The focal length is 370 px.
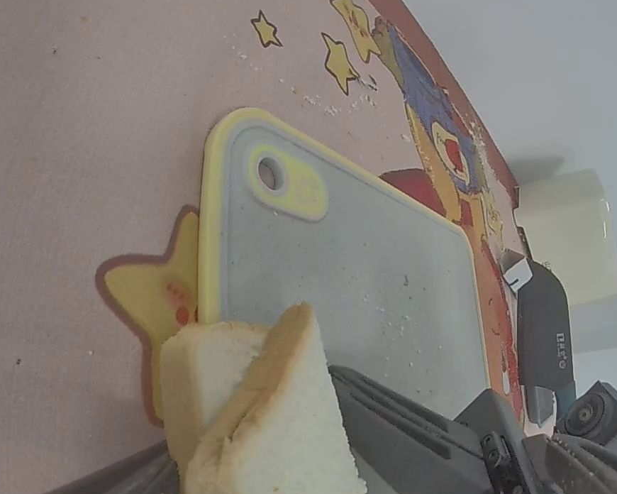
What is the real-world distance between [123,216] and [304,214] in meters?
0.074

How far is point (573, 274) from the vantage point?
21.85 inches

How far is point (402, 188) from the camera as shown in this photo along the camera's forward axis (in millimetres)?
241

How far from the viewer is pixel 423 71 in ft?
1.148

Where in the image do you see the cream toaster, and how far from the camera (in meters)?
(568, 240), 0.529 meters

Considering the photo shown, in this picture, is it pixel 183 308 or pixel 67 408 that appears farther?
pixel 183 308

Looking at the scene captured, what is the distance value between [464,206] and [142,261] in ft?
1.002

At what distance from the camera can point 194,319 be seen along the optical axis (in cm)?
11.0

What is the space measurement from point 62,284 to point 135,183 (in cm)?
3.6

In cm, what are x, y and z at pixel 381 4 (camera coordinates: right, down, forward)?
(6.1, -22.8, 30.6)

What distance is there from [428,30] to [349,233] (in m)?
0.364

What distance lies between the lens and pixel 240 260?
12.5 centimetres

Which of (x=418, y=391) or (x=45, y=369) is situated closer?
(x=45, y=369)

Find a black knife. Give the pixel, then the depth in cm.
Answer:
[544,337], 37.4 cm

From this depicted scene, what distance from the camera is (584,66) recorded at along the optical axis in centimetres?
40.1

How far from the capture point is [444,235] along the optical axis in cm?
27.2

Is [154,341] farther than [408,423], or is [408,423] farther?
[408,423]

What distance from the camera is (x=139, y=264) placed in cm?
10.2

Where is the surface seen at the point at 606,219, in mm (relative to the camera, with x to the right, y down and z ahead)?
(478, -50, 481)
